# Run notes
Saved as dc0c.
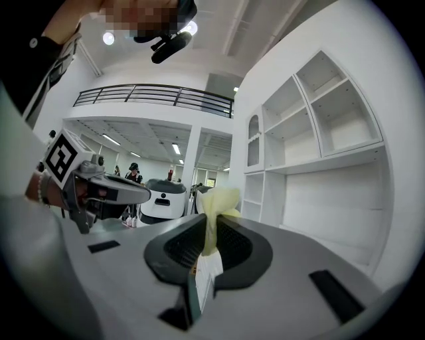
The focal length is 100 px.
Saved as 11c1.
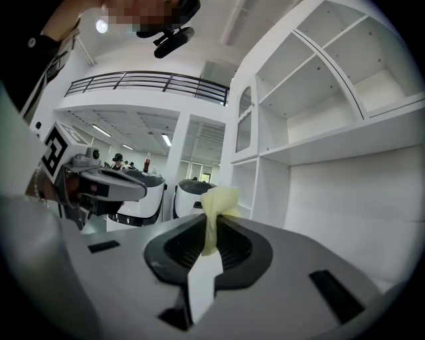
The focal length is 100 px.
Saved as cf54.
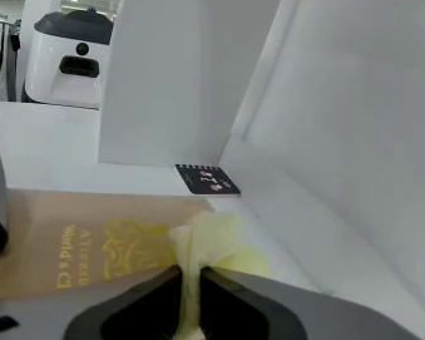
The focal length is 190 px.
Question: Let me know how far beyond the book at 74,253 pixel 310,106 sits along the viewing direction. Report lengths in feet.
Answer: Looks like 0.6 ft.

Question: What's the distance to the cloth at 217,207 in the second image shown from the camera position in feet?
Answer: 0.3 ft or so.

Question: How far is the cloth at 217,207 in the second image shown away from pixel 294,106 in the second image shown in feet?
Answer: My estimate is 2.3 ft.

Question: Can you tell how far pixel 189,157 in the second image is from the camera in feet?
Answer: 17.9 ft from the camera.

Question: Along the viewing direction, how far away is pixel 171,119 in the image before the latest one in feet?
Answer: Somewhere near 8.0 ft.

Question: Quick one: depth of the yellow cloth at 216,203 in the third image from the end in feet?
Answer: About 0.3 ft from the camera.

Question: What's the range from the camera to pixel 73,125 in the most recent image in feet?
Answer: Estimated at 1.1 ft.

